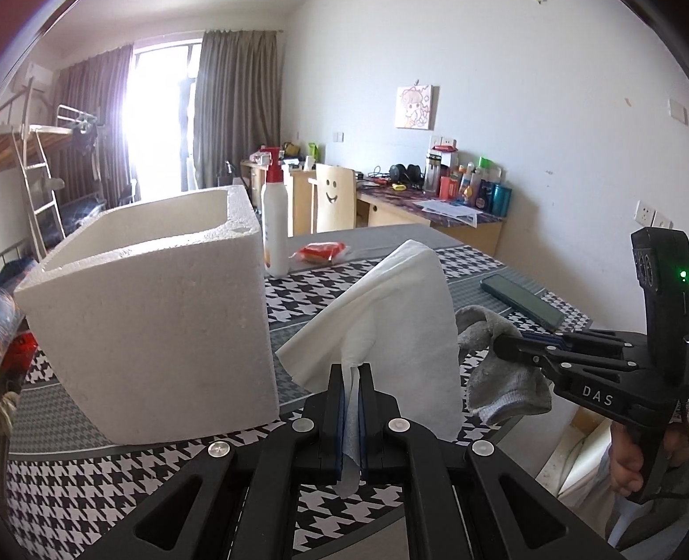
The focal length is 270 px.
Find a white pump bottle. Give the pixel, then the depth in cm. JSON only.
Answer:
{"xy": [275, 215], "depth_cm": 37.8}

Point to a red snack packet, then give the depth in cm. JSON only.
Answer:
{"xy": [323, 251], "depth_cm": 47.1}

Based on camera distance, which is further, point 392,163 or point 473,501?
point 392,163

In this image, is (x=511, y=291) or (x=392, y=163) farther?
(x=392, y=163)

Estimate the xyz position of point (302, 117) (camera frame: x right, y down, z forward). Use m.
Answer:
(-0.479, -1.875, 2.692)

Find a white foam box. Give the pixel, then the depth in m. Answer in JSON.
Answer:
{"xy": [149, 303], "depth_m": 0.114}

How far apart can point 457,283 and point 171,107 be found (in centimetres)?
400.2

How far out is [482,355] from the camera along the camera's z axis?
28.9 cm

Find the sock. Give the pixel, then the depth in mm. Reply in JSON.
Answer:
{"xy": [502, 383], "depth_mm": 164}

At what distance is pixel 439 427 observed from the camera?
0.121m

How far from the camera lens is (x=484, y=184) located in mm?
1132

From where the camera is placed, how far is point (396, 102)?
1.524 m

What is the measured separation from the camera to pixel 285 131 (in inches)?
124.98

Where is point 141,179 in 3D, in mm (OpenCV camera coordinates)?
(-2721, -1417, 2718)

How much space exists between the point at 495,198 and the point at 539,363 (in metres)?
1.191

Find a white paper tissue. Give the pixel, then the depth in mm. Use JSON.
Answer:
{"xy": [391, 312], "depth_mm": 131}

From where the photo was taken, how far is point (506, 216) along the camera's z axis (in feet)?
3.688

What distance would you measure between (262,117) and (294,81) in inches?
28.15

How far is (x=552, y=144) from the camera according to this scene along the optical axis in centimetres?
81.1

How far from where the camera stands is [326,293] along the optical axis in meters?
0.390

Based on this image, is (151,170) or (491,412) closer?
(491,412)

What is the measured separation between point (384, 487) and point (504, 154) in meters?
1.382
